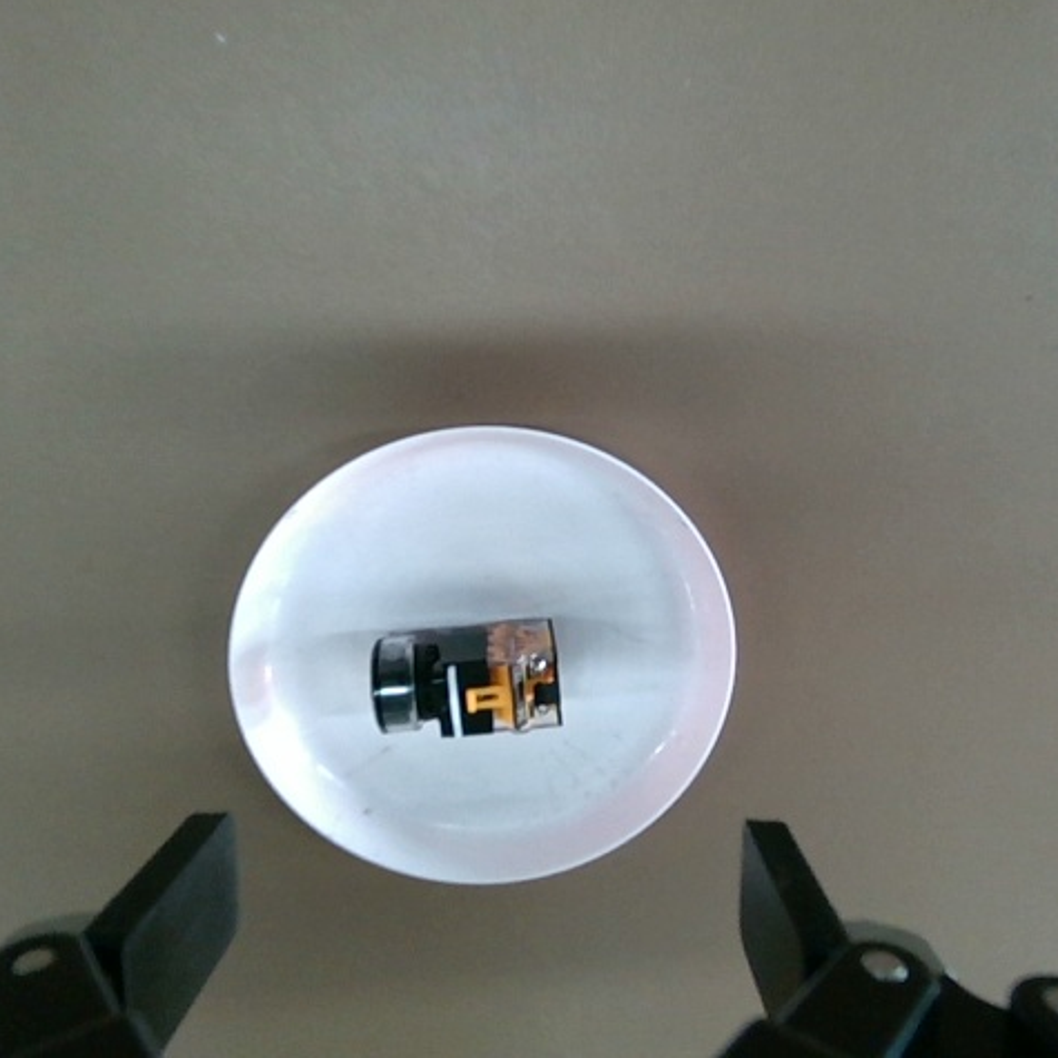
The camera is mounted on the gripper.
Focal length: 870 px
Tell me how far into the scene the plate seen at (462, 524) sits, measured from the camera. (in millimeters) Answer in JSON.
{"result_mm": 317}
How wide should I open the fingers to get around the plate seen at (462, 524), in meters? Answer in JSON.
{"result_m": 0.185}
